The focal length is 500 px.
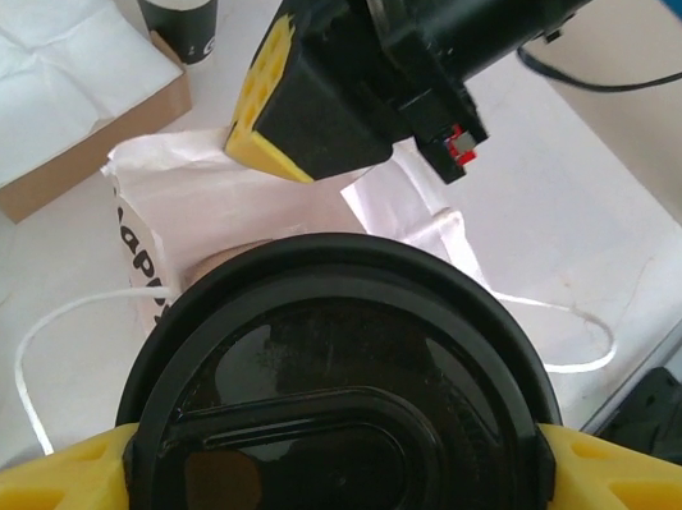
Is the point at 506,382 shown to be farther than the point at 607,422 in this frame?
No

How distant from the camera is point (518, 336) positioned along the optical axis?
0.094m

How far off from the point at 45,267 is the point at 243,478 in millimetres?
442

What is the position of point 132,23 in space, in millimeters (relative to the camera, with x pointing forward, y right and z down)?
(527, -218, -242)

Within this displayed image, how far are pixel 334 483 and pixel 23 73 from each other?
0.514 metres

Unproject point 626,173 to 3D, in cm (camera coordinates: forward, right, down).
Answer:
(61.4, 34.7, -9.9)

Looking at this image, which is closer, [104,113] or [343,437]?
[343,437]

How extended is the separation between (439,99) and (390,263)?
0.273 ft

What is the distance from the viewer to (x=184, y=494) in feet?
0.265

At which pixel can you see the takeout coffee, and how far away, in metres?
[335, 410], 0.083 metres

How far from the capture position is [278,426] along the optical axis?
0.083 meters

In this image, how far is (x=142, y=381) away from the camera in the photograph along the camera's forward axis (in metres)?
0.092

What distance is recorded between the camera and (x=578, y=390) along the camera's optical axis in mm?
505

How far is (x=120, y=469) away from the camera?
3.01 inches

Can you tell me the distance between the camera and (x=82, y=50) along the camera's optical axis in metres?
0.480

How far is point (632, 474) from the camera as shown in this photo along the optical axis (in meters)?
0.071

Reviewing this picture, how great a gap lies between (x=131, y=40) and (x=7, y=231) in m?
0.218

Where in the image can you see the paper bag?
[243,200]

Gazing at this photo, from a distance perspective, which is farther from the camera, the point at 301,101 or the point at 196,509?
the point at 301,101
